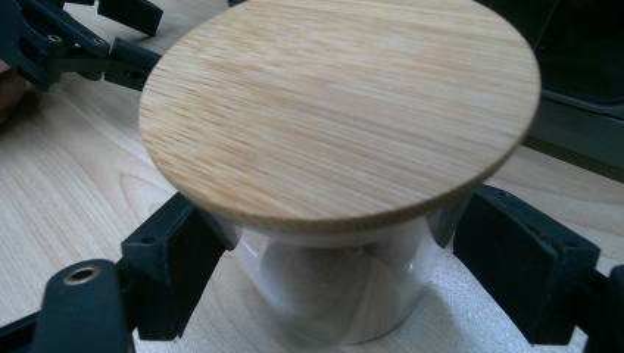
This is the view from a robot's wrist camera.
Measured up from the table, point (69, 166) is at 0.0 cm.
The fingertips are 2.5 cm off the table.
